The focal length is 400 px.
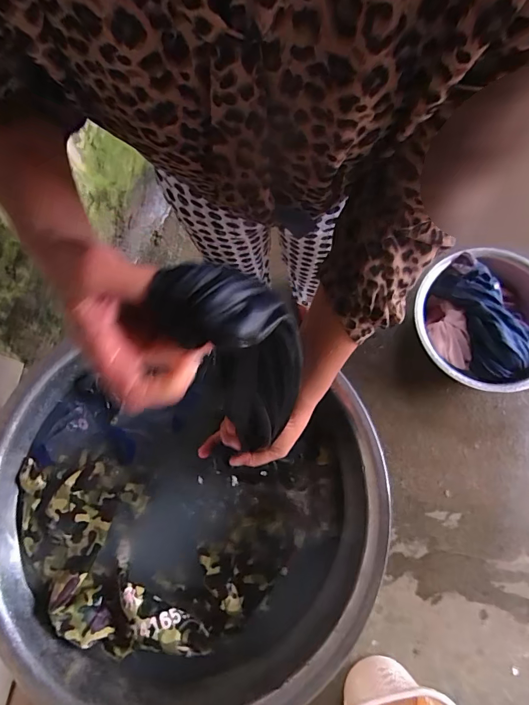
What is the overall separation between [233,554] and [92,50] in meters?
0.701

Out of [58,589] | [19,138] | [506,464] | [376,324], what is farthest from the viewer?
[506,464]

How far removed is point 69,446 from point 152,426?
0.506 ft

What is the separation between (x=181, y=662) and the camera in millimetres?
650

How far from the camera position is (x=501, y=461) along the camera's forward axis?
3.836 ft

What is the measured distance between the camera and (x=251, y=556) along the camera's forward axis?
695mm

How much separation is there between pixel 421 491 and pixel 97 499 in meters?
0.898

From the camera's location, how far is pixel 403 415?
1233 mm

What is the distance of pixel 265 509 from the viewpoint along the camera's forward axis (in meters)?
0.715

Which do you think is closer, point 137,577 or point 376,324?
point 376,324

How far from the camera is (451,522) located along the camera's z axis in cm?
111.8

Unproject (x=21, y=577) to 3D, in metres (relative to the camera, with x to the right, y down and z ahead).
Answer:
(-0.402, 0.372, 0.664)

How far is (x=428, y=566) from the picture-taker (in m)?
1.115

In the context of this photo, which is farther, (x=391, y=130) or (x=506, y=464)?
(x=506, y=464)

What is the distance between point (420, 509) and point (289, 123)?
117.0 cm

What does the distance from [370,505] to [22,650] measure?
1.874ft

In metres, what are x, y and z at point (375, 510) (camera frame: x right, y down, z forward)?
(0.171, 0.244, 0.618)

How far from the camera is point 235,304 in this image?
9.75 inches

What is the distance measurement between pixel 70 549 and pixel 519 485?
117.8cm

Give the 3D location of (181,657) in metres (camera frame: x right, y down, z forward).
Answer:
(-0.136, 0.497, 0.654)

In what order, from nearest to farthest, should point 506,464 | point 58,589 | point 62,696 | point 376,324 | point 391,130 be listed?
point 391,130 < point 376,324 < point 62,696 < point 58,589 < point 506,464

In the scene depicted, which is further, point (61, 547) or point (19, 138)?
point (61, 547)

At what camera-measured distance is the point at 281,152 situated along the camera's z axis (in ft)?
0.929
